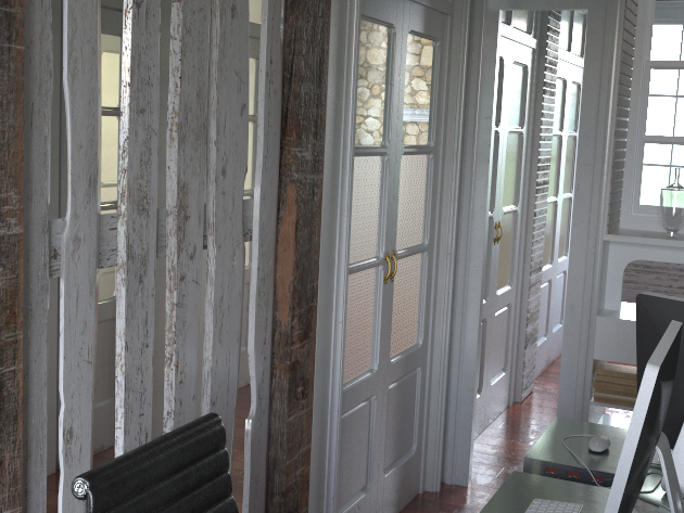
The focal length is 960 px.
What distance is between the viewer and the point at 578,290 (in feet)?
13.4

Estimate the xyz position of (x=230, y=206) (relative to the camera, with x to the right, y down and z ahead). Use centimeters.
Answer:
(-29, -13, 254)

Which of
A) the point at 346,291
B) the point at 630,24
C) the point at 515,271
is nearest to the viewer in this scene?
the point at 346,291

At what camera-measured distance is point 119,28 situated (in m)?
4.43

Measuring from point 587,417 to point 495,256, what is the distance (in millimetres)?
1203

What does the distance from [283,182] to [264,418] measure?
695 mm

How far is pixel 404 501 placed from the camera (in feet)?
13.4

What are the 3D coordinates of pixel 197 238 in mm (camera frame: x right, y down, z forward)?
(-361, -46, 2407)

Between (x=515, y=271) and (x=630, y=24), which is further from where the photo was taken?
(x=515, y=271)

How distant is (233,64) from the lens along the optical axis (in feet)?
8.15

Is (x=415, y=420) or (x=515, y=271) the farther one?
(x=515, y=271)

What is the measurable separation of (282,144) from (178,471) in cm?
123

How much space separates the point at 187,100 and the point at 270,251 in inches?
24.1

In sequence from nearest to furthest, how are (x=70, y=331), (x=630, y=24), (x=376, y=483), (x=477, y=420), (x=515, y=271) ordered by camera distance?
(x=70, y=331) < (x=376, y=483) < (x=630, y=24) < (x=477, y=420) < (x=515, y=271)

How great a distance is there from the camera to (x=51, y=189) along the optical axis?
412 cm

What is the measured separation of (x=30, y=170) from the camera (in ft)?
6.05

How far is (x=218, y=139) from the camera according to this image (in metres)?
2.45

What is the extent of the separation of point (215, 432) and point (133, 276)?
459 millimetres

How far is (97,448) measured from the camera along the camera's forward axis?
4.60 m

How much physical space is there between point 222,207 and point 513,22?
9.81 feet

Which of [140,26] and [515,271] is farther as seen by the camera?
[515,271]

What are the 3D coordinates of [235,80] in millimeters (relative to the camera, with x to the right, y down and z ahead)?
(-277, -457, 2496)

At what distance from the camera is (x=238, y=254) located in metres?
2.60
